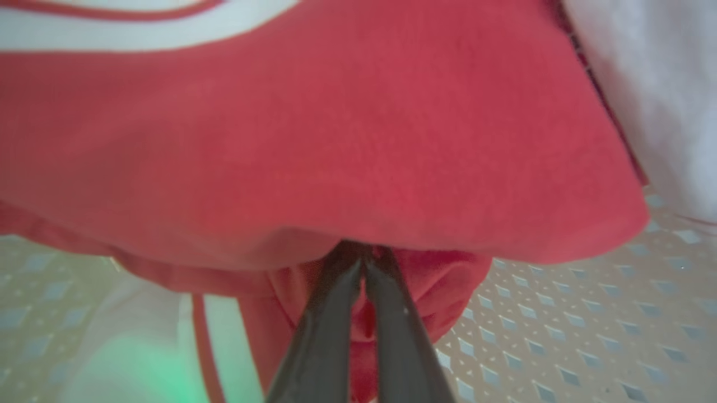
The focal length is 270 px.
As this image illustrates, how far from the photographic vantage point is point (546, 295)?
261 mm

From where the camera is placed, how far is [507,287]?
0.246 m
